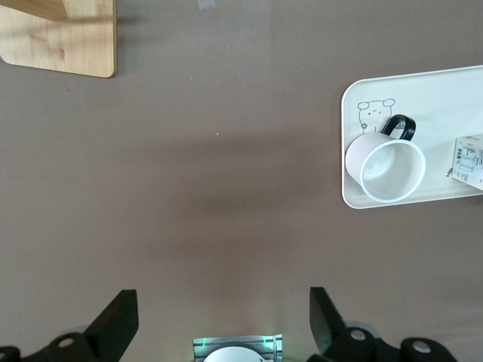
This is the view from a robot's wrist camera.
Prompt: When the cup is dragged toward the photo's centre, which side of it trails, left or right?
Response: Right

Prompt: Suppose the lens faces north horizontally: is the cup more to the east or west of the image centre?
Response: East

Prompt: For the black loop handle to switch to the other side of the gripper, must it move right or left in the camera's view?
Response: Left

